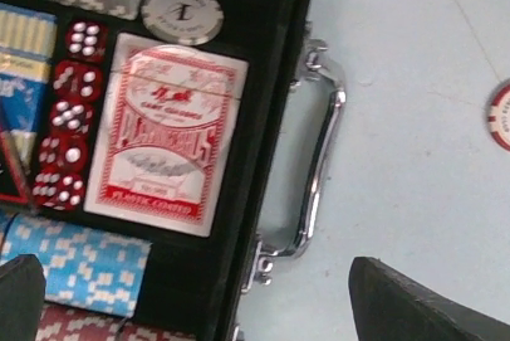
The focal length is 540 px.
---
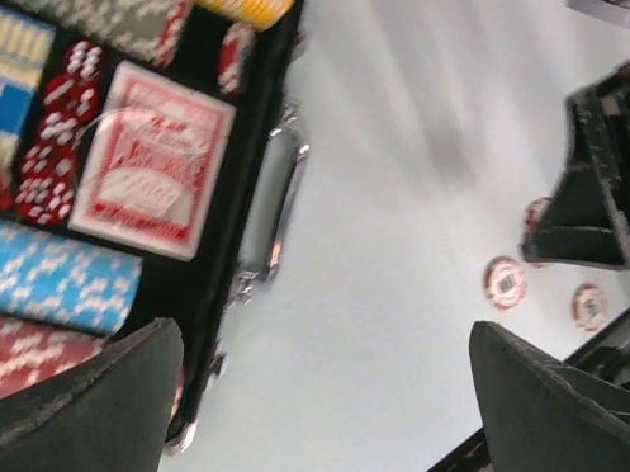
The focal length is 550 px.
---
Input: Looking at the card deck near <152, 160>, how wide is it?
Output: About 2.6in
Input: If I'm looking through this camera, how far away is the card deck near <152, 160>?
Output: About 11.3in
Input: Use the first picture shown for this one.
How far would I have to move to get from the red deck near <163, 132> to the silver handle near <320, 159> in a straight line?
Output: About 3.4in
